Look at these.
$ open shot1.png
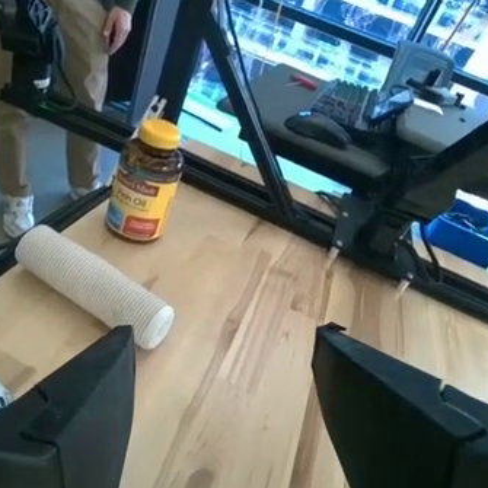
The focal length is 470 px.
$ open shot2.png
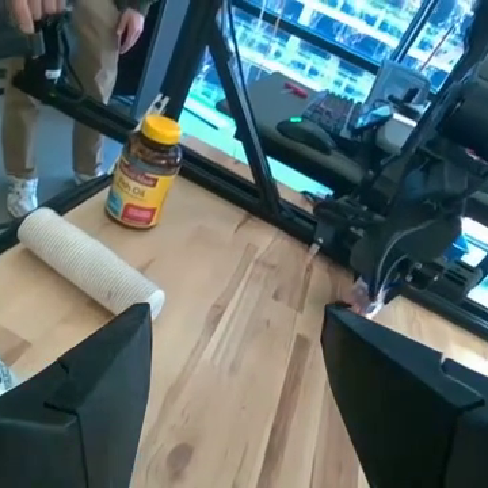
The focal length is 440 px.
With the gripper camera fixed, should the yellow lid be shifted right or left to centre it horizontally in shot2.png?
right

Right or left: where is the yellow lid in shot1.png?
left

